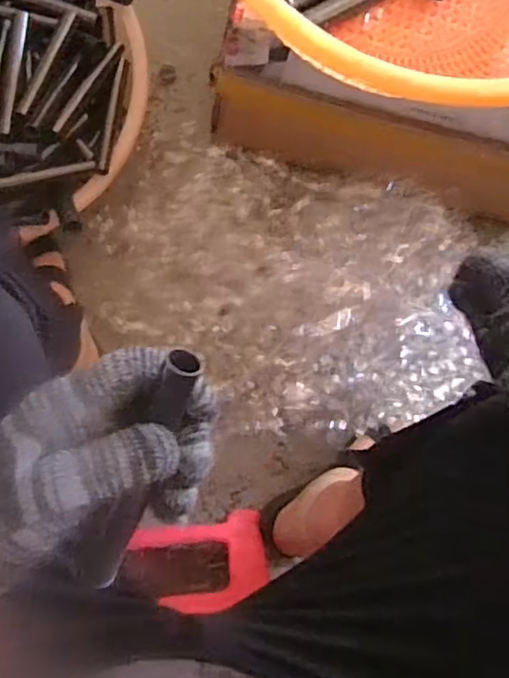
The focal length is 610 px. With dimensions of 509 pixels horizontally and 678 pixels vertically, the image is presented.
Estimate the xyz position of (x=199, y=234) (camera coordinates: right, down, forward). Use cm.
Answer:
(-7.2, -13.8, 75.7)

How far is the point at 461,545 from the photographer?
18.99 inches

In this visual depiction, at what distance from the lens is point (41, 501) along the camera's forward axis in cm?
24.7

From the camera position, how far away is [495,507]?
485mm

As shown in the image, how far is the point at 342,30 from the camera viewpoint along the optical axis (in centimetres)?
53.3

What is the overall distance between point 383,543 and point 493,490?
0.296 ft

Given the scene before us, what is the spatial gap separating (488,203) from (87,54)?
536mm

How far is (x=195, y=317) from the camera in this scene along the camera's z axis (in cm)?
76.2

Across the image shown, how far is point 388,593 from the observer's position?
0.47 meters

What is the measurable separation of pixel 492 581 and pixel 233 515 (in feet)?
1.25

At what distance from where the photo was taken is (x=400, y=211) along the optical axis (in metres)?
0.76

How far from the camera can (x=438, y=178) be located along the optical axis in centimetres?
80.2

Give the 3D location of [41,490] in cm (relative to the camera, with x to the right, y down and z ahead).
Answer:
(-8.6, 5.7, 24.7)

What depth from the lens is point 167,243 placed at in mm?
756

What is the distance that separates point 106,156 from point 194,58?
28.5 cm

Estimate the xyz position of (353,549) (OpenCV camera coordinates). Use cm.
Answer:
(7.1, 15.0, 48.4)
